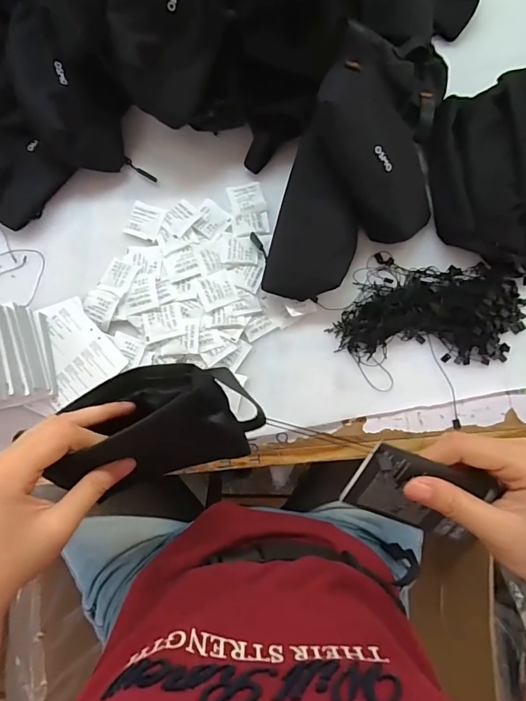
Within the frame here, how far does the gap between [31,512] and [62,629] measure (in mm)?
484

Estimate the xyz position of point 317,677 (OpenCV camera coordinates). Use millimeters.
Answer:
(29, 172, 222)

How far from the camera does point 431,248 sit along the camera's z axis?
488mm

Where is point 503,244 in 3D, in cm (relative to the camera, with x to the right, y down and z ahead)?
(26.3, -11.5, 46.1)

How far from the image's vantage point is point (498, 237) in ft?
1.496

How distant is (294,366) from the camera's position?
0.464 metres

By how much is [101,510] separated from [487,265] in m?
0.532

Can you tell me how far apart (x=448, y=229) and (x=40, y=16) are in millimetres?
482

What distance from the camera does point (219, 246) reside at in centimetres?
47.1

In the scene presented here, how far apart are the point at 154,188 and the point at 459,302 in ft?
1.191

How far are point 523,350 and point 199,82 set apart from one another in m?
0.445

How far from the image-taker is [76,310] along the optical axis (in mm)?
459

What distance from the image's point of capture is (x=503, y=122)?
0.448m

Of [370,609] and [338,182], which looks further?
[338,182]

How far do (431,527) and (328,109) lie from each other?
0.367 meters

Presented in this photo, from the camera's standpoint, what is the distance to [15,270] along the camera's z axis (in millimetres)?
465

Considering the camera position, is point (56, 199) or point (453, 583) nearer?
point (56, 199)

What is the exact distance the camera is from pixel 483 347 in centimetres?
45.4

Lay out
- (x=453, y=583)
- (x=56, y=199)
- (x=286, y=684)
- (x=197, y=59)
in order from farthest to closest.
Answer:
(x=453, y=583) > (x=56, y=199) > (x=197, y=59) > (x=286, y=684)

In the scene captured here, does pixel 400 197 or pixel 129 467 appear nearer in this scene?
pixel 129 467

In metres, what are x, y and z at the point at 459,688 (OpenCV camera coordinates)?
(0.329, 0.566, 0.708)

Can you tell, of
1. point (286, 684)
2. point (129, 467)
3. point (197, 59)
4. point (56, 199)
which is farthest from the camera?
point (56, 199)

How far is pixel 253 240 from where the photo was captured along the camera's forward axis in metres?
0.467
